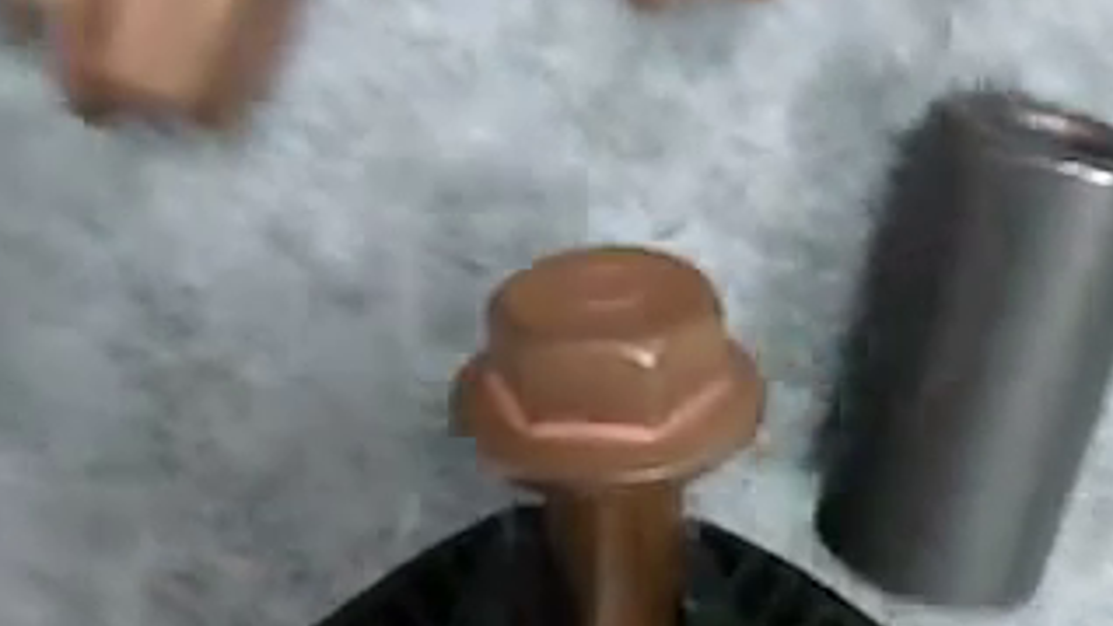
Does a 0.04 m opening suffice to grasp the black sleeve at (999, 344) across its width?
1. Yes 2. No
1
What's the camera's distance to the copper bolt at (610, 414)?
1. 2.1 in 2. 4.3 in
2
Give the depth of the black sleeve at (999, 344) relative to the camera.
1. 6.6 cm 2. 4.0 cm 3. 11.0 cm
3
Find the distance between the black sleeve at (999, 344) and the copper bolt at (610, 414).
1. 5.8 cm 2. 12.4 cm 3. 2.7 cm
3
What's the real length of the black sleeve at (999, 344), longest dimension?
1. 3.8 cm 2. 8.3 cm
1
